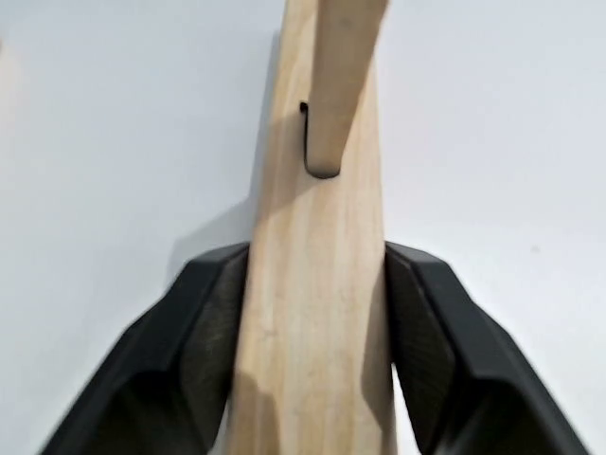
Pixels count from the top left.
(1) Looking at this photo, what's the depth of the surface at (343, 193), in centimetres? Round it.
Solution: 9 cm
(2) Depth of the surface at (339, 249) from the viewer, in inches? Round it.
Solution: 3 in
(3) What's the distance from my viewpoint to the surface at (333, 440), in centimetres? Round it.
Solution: 7 cm
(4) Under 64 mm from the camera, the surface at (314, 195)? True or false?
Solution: false
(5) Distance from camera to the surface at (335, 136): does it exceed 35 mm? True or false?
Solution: true
